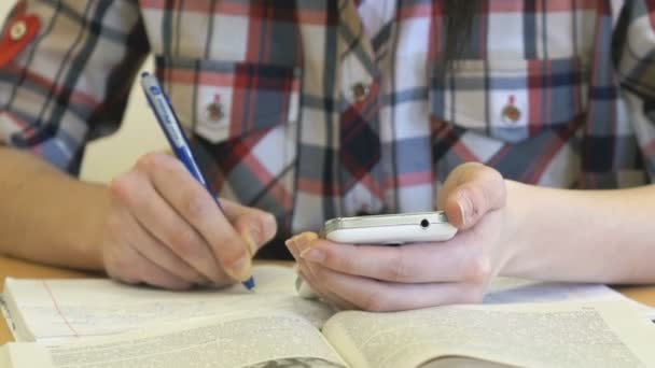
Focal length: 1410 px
Q1. how long is the thing, the blue pen at pixel (176, 135)
Tell me briefly.
A1. 14.0 cm, roughly.

Q2. how far is the blue pen at pixel (176, 135) from the shirt pocket at pixel (510, 96) in real life
Tell me briefly.
A2. Best guess: 26.7 cm.

Q3. Let me know the depth of the smartphone at pixel (390, 228). Tell me briefly.
A3. Approximately 72.3 cm.

Q4. closest to cam between the blue pen at pixel (176, 135) and the shirt pocket at pixel (510, 96)? Answer in a sentence.
A4. The closer one is the blue pen.

Q5. Can u tell how long the shirt pocket at pixel (510, 96) is
Tell me briefly.
A5. around 10.8 cm

